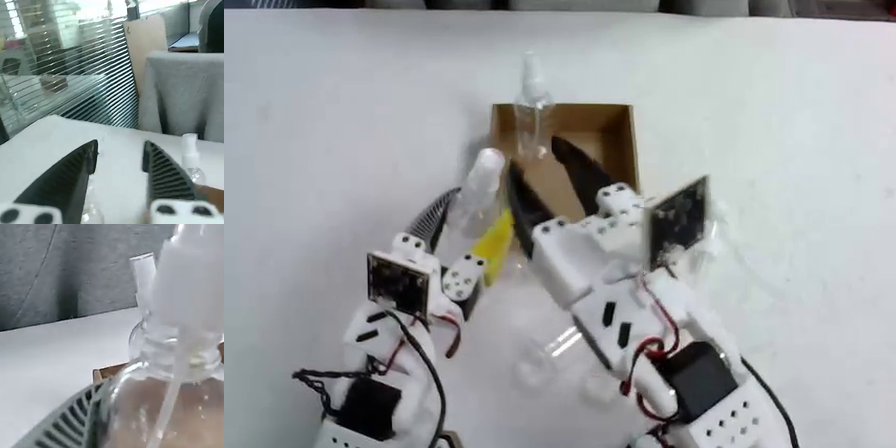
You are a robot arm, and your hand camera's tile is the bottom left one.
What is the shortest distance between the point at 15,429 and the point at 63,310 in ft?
0.662

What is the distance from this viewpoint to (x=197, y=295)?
87 millimetres

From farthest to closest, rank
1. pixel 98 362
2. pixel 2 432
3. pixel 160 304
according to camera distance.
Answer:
pixel 98 362
pixel 2 432
pixel 160 304

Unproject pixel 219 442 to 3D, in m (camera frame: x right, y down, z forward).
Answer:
(0.027, 0.027, 0.098)

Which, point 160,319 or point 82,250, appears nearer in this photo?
point 160,319

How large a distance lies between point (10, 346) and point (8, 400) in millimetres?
100

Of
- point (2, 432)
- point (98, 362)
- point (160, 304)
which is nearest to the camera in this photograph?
point (160, 304)

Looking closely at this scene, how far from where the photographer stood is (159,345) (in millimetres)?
97

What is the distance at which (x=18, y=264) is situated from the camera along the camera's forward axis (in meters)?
0.477

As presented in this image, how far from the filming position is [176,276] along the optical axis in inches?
3.45

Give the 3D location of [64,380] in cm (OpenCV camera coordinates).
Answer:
(-4.7, 4.4, 40.8)

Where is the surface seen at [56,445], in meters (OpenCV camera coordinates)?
(-0.012, 0.025, 0.094)

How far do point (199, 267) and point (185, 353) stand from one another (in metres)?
0.022

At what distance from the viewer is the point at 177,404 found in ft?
0.320

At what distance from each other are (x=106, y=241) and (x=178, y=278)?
0.384 metres

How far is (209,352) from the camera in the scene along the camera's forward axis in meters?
0.097

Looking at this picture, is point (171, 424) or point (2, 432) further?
point (2, 432)

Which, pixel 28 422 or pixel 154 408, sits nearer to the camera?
pixel 154 408

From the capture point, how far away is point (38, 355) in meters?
0.453

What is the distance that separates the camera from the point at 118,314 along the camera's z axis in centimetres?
51.5

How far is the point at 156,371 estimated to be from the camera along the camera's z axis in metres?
0.100

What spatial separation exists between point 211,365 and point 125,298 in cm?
41.1
